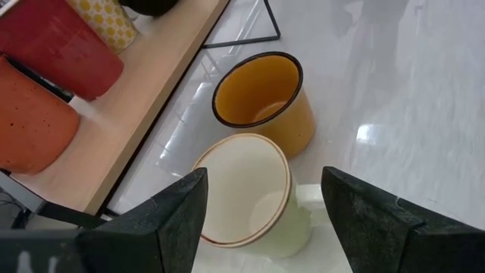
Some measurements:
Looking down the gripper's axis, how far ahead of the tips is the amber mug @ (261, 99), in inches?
Around 10.1 in forward.
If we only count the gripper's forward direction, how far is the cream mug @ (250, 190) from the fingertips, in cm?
It's 7.2 cm.
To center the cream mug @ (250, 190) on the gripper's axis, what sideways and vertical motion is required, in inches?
You'd move 0.2 in left and 1.9 in down.
